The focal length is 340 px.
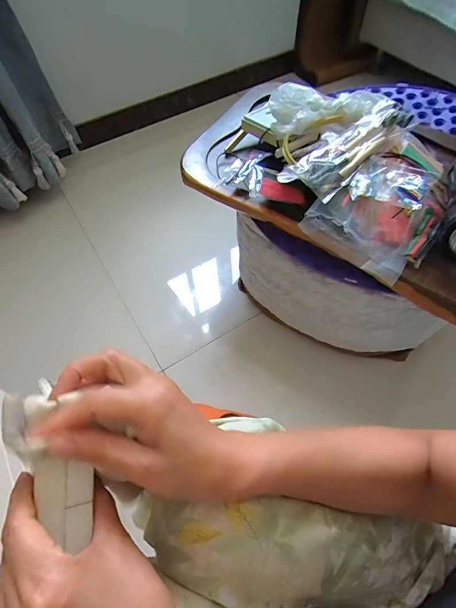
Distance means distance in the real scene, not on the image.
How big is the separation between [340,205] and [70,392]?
0.443 m

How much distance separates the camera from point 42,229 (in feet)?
3.568

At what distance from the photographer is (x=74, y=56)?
125.9 cm

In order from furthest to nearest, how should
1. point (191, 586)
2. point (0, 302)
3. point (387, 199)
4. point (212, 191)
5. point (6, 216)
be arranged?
point (0, 302) → point (6, 216) → point (212, 191) → point (387, 199) → point (191, 586)

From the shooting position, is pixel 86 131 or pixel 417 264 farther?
pixel 86 131

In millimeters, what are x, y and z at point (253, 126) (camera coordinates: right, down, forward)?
(44, -306, 580)

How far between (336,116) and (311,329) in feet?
1.295

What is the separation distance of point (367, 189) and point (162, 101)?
0.982m

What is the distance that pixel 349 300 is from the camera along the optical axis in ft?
1.959

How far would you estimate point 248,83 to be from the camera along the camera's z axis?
1.335m

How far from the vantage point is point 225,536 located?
24.1 cm

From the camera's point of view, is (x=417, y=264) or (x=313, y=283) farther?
(x=313, y=283)

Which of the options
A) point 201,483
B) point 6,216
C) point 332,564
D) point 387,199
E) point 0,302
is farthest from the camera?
point 0,302

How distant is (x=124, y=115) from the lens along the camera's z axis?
1190 millimetres

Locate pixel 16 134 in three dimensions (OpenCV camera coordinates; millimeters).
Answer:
(-563, -451, 899)

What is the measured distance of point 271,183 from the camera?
0.534 m

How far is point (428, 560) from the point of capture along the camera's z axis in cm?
31.8

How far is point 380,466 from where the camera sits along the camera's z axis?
0.272 m

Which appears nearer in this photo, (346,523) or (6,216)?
(346,523)

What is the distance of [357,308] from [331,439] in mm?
367

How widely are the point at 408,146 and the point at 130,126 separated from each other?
1.009 m

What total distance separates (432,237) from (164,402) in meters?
0.470

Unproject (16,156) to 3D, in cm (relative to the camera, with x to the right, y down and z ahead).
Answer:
(-57.8, -40.5, 92.3)
